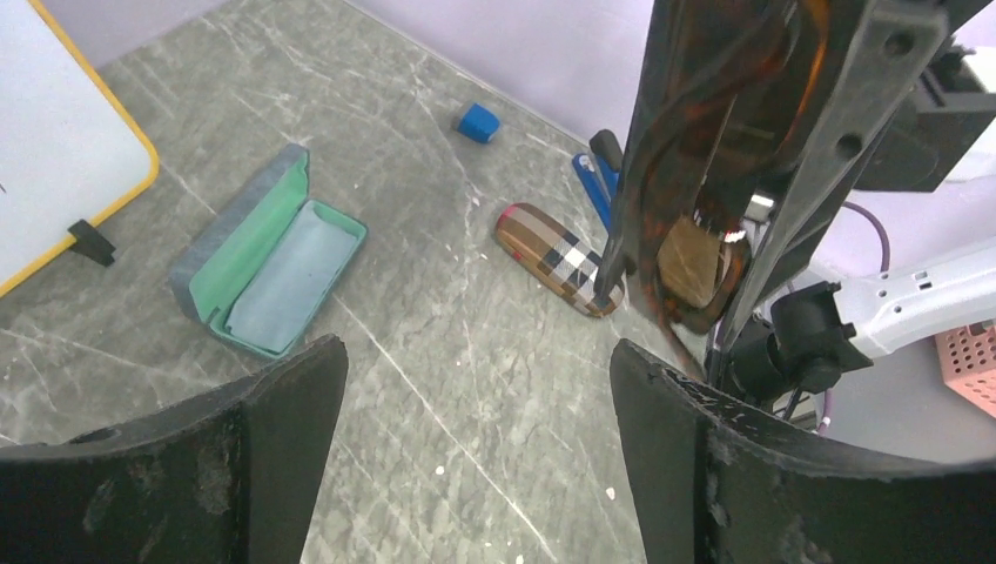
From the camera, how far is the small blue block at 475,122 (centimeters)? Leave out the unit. 62.3
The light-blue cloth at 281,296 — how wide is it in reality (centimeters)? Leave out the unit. 5.8
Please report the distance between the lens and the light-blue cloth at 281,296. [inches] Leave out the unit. 17.2
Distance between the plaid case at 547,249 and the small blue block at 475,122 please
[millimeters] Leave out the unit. 201
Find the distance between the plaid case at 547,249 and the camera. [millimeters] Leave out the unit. 536
